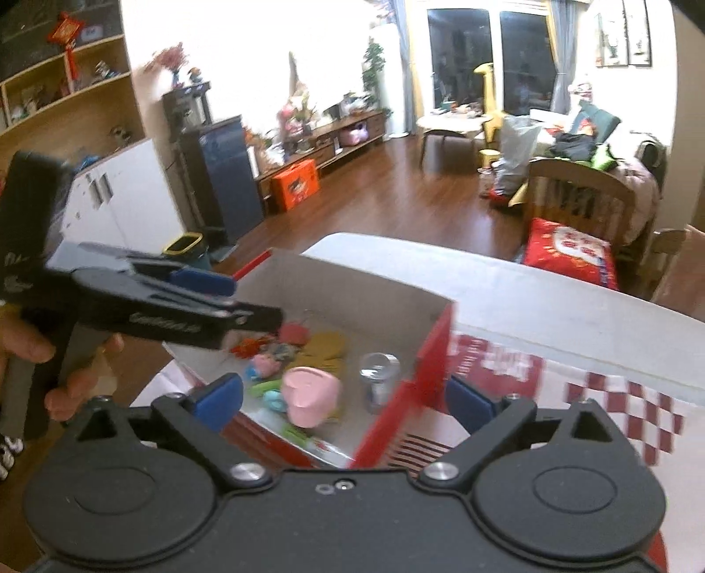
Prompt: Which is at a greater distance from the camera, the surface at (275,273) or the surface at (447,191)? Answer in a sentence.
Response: I think the surface at (447,191).

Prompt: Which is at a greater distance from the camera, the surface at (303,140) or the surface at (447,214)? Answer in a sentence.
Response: I think the surface at (303,140).

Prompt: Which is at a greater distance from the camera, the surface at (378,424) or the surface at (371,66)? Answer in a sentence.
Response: I think the surface at (371,66).

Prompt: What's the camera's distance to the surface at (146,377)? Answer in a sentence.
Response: I'd estimate 1.36 metres.

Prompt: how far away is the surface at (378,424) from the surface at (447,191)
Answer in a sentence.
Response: It's about 2.77 metres.

